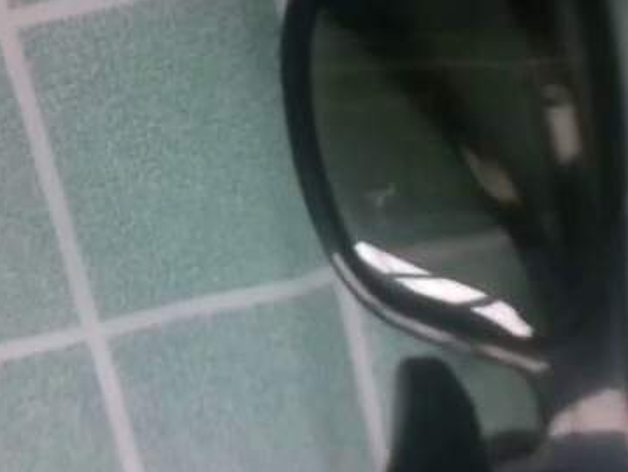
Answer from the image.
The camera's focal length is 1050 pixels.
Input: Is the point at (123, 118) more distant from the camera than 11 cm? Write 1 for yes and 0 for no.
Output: 1
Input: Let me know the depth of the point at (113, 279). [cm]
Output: 15.7 cm.
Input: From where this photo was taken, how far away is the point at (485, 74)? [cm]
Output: 15.6 cm.
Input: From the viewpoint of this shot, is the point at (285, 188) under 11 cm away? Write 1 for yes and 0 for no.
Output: 0
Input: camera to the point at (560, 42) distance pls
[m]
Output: 0.156 m.
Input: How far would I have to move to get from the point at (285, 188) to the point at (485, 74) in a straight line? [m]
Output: 0.034 m.
